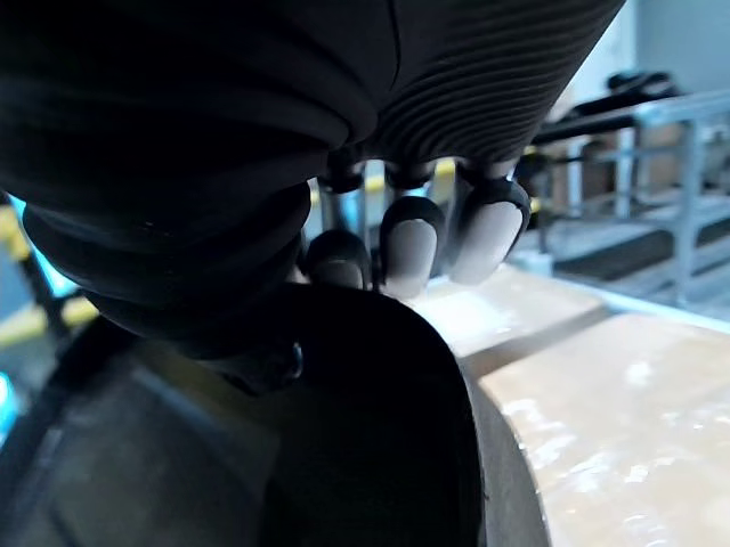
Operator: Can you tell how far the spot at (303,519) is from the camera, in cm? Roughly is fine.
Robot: 10
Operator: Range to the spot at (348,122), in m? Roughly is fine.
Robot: 0.06
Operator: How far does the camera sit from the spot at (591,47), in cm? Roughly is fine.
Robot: 6
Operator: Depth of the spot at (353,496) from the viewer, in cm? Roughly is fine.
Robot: 10
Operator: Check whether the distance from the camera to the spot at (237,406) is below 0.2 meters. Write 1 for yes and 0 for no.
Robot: 1
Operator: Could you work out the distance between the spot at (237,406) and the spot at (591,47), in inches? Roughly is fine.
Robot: 5
